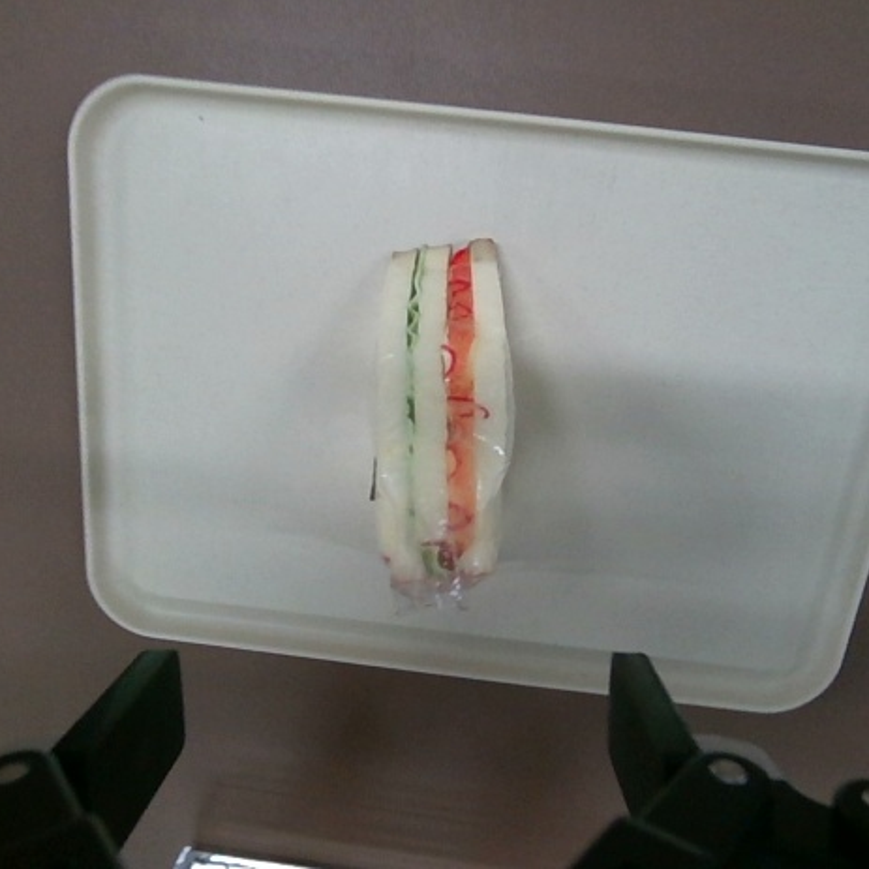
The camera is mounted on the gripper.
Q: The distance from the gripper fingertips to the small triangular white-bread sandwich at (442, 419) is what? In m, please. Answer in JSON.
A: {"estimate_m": 0.128}
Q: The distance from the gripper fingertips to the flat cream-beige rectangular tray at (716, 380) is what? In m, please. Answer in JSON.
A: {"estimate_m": 0.219}
